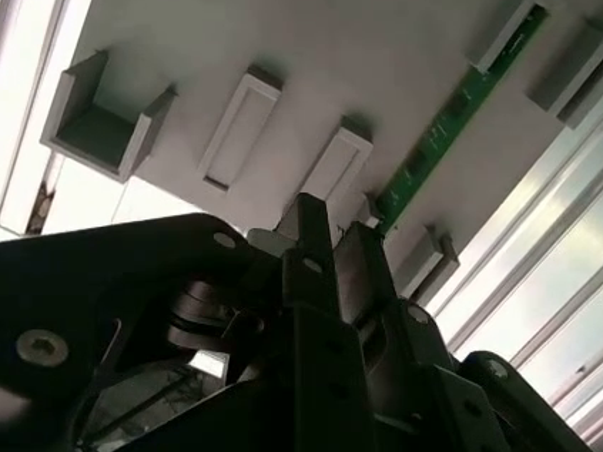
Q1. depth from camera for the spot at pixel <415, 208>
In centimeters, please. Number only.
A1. 27.9

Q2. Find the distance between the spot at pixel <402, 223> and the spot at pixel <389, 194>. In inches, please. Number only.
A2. 0.9

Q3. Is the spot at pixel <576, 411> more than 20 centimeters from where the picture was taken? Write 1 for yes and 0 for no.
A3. 1

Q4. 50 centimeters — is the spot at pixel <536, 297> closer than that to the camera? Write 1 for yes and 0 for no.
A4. 1

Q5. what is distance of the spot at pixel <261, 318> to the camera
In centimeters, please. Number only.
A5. 11.5

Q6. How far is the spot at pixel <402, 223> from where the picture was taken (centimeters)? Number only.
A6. 28.2

